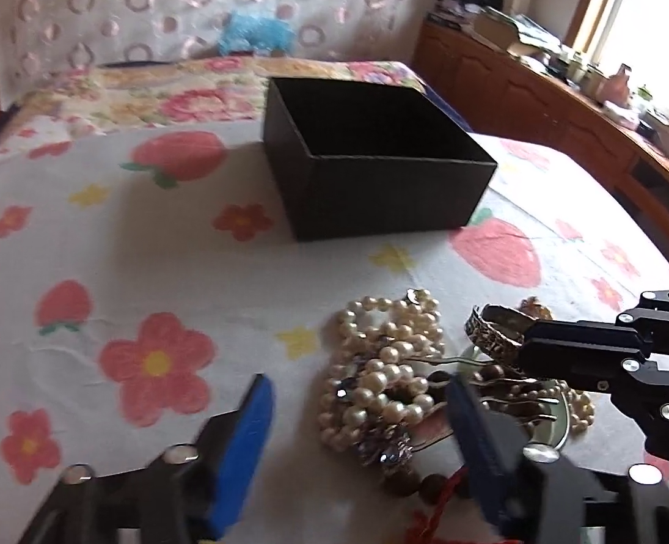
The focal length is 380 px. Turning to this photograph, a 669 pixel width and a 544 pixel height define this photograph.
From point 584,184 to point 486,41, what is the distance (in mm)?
1579

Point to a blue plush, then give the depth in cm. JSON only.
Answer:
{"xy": [255, 33], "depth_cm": 163.3}

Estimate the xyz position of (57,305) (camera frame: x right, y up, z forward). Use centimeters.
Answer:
(-14.5, -1.6, 15.7)

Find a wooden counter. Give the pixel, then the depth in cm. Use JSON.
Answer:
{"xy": [576, 115], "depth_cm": 114.5}

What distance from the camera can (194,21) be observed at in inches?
59.62

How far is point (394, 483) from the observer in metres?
0.125

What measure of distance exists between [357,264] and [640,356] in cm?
15.3

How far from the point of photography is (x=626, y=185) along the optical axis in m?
1.006

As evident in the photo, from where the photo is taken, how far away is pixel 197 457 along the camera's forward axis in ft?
0.239

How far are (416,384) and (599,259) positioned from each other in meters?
0.249

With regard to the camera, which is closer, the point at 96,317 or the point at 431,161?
the point at 96,317

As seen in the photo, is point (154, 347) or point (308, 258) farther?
point (308, 258)

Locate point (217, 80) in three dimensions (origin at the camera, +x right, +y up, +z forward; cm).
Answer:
(-38.4, 61.6, 106.4)

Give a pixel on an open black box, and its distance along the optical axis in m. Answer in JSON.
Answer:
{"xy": [380, 176], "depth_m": 0.197}

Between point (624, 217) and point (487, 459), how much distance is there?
43.7 centimetres

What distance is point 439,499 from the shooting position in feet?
0.379

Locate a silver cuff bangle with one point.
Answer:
(497, 332)

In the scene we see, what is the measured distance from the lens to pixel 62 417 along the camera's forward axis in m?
0.121

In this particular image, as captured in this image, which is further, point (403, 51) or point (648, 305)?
point (403, 51)

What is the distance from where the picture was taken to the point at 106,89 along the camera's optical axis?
927 mm

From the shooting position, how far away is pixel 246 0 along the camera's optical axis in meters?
1.540

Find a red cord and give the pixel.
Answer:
[420, 538]
